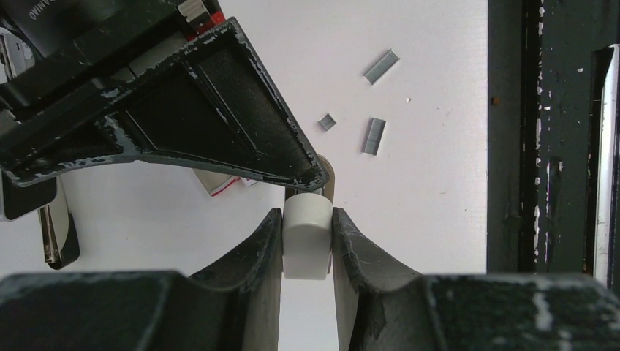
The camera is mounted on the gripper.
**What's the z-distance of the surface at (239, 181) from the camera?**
34.7 cm

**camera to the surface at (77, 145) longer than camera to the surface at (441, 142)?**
no

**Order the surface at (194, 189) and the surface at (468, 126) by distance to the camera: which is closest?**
the surface at (468, 126)

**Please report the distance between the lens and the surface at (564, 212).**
28.4 cm

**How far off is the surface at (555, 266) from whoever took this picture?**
29.1 cm

